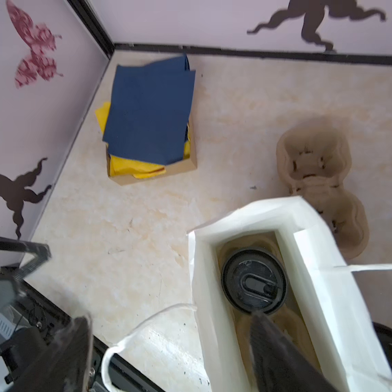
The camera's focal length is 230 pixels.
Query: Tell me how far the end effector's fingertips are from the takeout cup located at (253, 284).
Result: 0.254 metres
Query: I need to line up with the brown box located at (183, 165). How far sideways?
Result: 0.038 metres right
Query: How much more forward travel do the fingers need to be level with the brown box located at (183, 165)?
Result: 0.419 metres
